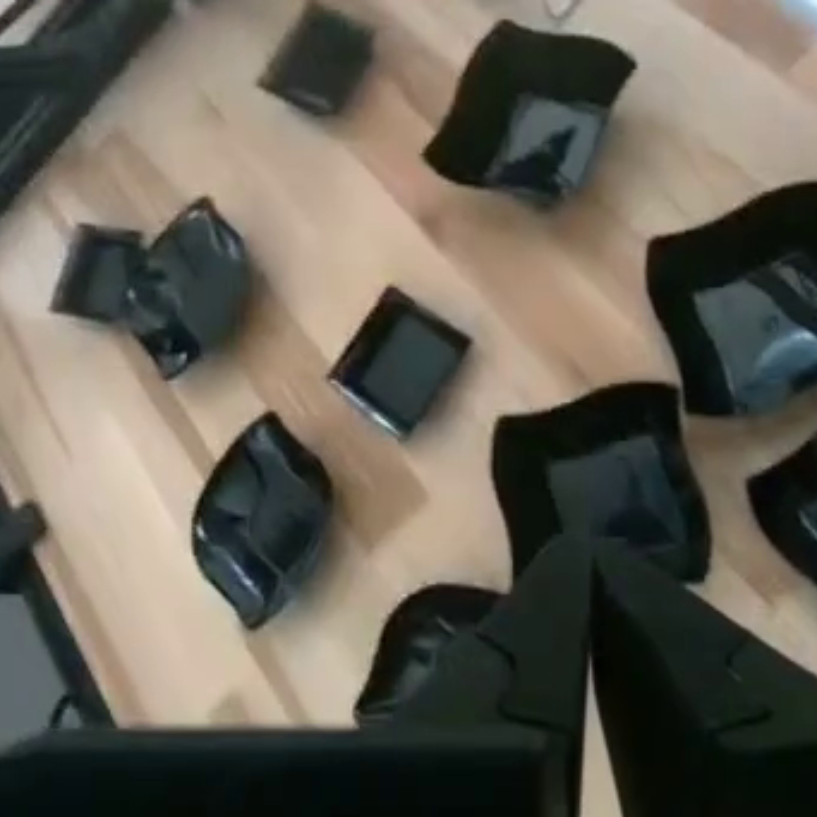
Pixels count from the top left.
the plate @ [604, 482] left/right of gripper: Right.
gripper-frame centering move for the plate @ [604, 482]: 31 millimeters to the right, 89 millimeters down.
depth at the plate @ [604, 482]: 356 millimeters.
